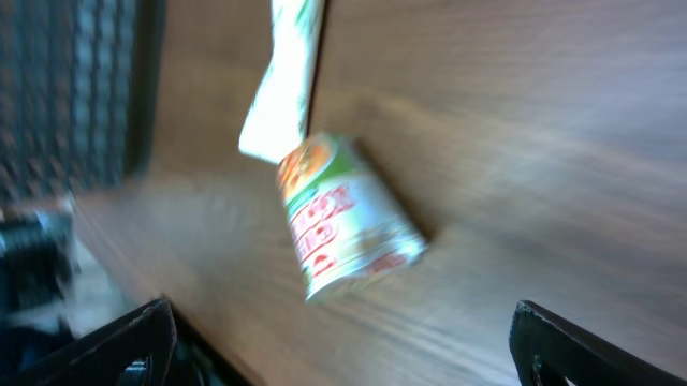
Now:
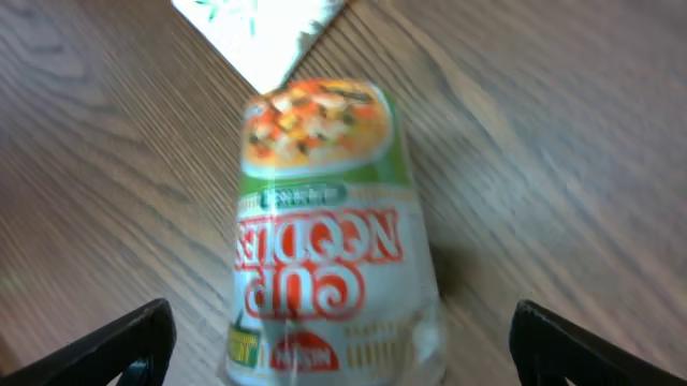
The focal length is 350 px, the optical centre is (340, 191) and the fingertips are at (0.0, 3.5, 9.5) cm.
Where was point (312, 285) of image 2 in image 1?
[317, 233]
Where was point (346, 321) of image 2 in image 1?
[334, 241]
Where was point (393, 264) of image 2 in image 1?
[351, 208]
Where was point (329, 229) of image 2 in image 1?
[315, 208]
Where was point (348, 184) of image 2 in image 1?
[318, 185]
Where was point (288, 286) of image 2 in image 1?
[306, 241]
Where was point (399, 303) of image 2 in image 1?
[359, 225]
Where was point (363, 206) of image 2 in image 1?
[328, 190]
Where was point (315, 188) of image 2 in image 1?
[305, 194]
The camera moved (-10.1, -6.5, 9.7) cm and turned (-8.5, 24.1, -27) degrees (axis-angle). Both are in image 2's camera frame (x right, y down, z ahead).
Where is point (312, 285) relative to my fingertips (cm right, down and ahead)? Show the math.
Same point in image 1: (317, 233)
Lens distortion: small
Corrected for the turn = (317, 233) rotated by (8.5, -24.1, 27) degrees = (154, 129)
Disparity in x = 154 - 312 = -158 px
Pixels from centre = 154 - 340 = -186 px
Depth = (focal length × move right - pixels from centre × move ahead) / disparity = (350 × (-10.1) - (-186) × 9.7) / (-158) = (-3535 - (-1804.2)) / (-158) = -1730.8 / (-158) = 11.0 cm
Right of the camera = (x - centre x) × depth / focal length = (312 - 340) × 11.0 / 350 = -0.9 cm
Down from the camera = (y - centre y) × depth / focal length = (285 - 191) × 11.0 / 350 = 3.0 cm
Offset = (right, down, depth) - fingertips = (-0.9, 3.0, 11.0) - (0.0, 3.5, 9.5) = (-0.9, -0.5, 1.5) cm
Is that point where the fingertips would close? no
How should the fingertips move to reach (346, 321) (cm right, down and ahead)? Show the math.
Same point in image 1: (334, 241)
Lens distortion: small
Corrected for the turn = (334, 241) rotated by (8.5, -24.1, 27) degrees = (170, 146)
Disparity in x = 170 - 346 = -176 px
Pixels from centre = 170 - 340 = -170 px
Depth = (focal length × move right - pixels from centre × move ahead) / disparity = (350 × (-10.1) - (-170) × 9.7) / (-176) = (-3535 - (-1649)) / (-176) = -1886 / (-176) = 10.7 cm
Right of the camera = (x - centre x) × depth / focal length = (346 - 340) × 10.7 / 350 = 0.2 cm
Down from the camera = (y - centre y) × depth / focal length = (321 - 191) × 10.7 / 350 = 4.0 cm
Offset = (right, down, depth) - fingertips = (0.2, 4.0, 10.7) - (0.0, 3.5, 9.5) = (0.2, 0.5, 1.2) cm
Is that point where the fingertips would close? maybe
